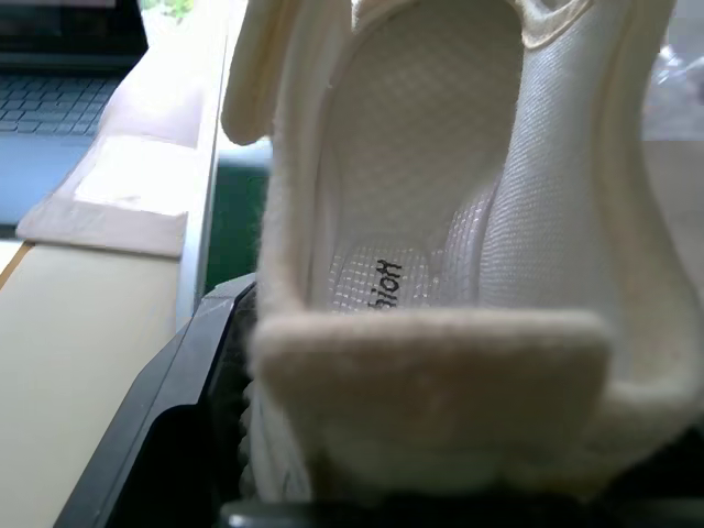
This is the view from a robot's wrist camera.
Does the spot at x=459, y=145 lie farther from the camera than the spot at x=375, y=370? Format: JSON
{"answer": true}
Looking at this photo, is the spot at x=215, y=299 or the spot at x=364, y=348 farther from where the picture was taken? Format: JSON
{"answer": "spot at x=215, y=299"}
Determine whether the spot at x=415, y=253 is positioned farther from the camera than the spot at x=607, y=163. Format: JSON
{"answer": true}
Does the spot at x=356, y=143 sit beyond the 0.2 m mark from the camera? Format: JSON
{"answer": false}
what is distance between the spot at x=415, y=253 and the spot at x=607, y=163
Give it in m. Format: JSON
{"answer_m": 0.041}
